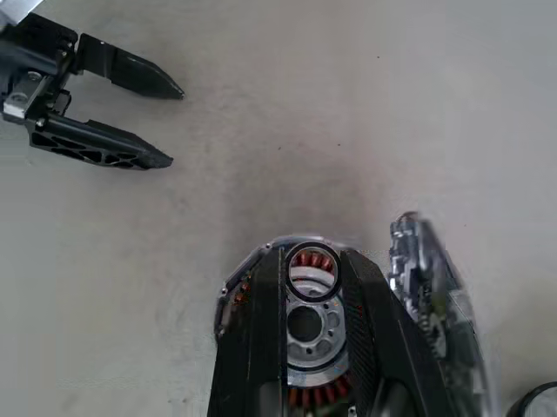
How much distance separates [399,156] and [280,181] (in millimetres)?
99

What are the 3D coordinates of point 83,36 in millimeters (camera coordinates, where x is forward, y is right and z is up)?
(237, -132, 119)

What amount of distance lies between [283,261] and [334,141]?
199 millimetres

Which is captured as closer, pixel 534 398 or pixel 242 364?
pixel 242 364

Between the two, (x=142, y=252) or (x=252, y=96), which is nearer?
(x=142, y=252)

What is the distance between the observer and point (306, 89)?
296 mm

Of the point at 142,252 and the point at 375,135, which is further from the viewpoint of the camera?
the point at 375,135

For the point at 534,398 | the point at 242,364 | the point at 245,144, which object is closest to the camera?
the point at 242,364

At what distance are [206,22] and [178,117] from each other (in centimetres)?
12.6

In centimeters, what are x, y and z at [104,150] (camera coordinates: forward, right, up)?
(20.3, -10.1, 3.4)

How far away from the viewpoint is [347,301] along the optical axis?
0.276 ft

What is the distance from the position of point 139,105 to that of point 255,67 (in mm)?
106

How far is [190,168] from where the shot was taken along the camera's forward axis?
0.241 meters

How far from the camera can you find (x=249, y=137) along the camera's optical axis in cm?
26.2

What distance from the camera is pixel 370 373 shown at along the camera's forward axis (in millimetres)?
65

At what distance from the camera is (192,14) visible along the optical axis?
0.330 m

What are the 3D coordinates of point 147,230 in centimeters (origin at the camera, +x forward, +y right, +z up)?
(22.0, -8.1, -1.5)

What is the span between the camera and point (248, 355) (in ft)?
0.204

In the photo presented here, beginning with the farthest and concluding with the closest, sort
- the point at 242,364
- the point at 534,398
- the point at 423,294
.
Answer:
the point at 534,398 → the point at 423,294 → the point at 242,364

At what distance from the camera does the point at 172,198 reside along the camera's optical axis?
0.744ft

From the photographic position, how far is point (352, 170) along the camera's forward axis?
0.258 metres

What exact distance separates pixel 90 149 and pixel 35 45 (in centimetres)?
6.5

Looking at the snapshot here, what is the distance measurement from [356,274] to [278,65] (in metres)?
0.268
